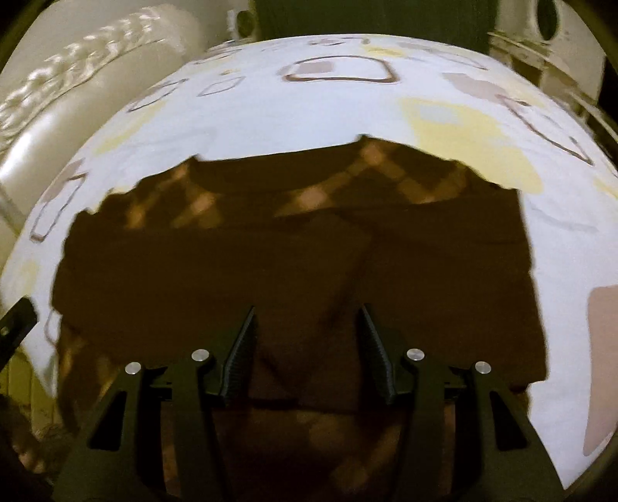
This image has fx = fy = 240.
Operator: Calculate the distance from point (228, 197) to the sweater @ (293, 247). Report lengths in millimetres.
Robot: 79 millimetres
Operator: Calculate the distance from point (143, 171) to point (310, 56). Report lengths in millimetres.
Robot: 546 millimetres
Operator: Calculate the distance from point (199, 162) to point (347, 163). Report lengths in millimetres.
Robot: 159 millimetres
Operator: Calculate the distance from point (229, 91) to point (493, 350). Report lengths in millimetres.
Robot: 553 millimetres
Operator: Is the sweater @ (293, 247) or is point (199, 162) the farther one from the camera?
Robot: point (199, 162)
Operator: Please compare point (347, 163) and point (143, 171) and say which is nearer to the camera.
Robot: point (347, 163)
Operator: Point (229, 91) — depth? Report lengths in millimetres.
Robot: 392 millimetres
